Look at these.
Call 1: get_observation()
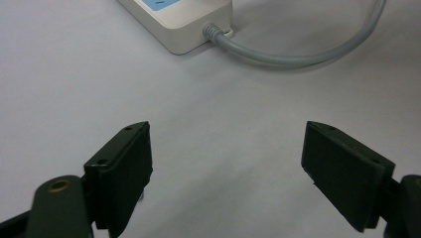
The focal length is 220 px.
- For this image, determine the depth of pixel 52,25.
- about 24.1 centimetres
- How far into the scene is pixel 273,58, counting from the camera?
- about 16.9 centimetres
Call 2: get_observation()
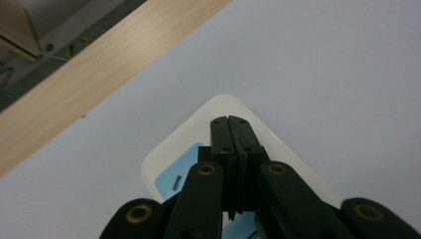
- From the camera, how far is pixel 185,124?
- about 12.7 centimetres
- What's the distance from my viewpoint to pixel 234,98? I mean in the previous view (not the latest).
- about 16.8 centimetres
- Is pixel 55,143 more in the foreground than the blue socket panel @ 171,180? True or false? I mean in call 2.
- false
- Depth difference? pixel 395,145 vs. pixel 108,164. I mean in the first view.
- about 7.4 centimetres
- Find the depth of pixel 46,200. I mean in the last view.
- about 16.8 centimetres
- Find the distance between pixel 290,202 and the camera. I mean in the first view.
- about 12.5 centimetres
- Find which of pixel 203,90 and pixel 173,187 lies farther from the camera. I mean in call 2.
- pixel 203,90
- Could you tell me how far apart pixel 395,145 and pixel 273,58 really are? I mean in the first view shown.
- about 10.0 centimetres
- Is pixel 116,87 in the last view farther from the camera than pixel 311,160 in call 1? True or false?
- true
